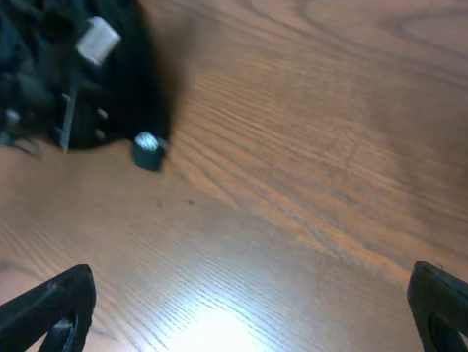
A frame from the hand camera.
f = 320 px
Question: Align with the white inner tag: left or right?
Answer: Left!

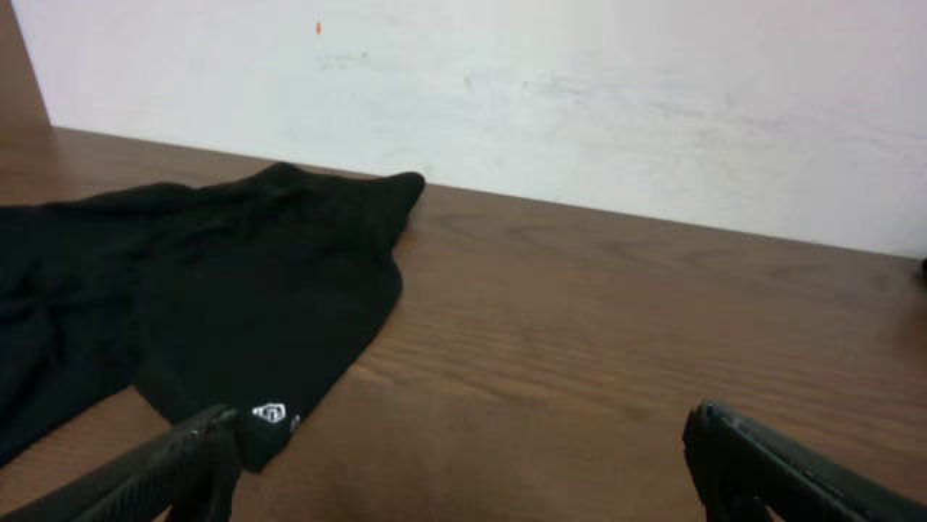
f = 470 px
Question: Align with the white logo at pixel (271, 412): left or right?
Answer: Left!

